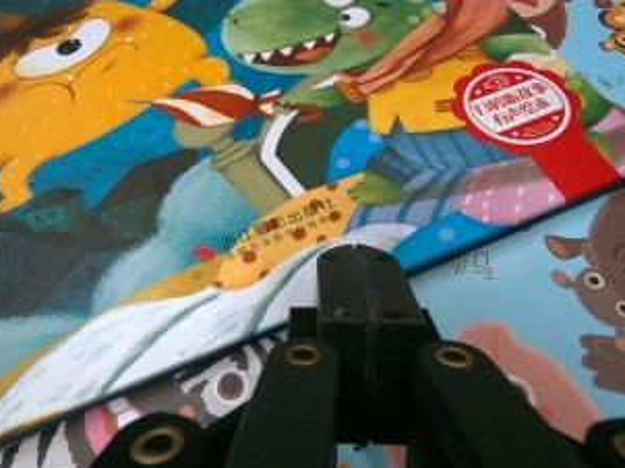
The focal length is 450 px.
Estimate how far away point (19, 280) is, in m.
0.105
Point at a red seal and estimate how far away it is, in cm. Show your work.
Location: (516, 106)
Edge pixels: (470, 75), (619, 176)
Apparent size = √((619 − 470)² + (176 − 75)²) = 180 px
Physical size ≈ 5.0 cm
Depth = focal length × physical size / apparent size = 450 × 5.0 / 180 = 12.5 cm
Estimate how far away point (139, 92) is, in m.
0.150
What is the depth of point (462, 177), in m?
0.110
